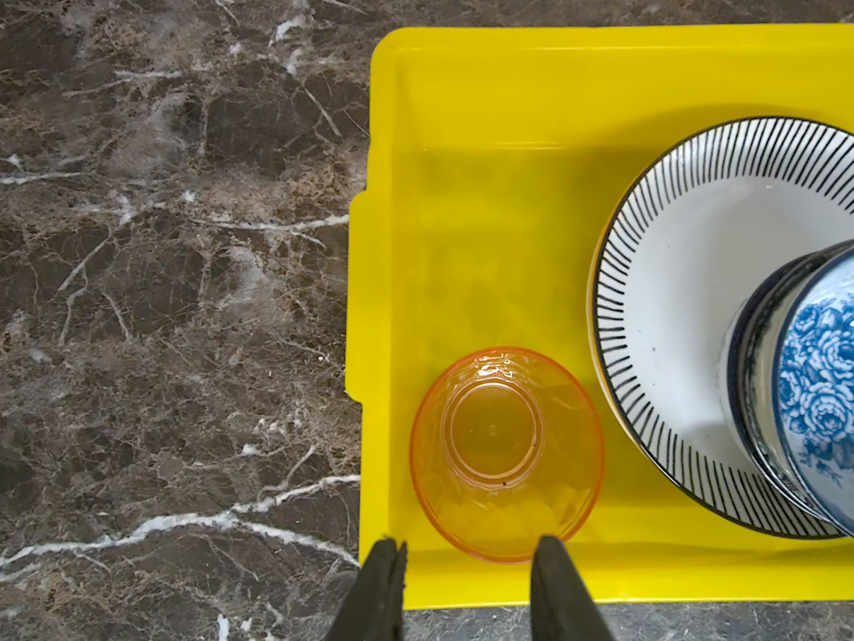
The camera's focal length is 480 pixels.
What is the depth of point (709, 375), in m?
0.27
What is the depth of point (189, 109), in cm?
33.2
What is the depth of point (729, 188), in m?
0.27
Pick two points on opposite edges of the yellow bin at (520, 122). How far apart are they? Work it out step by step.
Actual span ≈ 24.0 cm
Edges: (745, 26), (752, 598)
Span in the image = √((752 − 745)² + (598 − 26)²) = 572 px
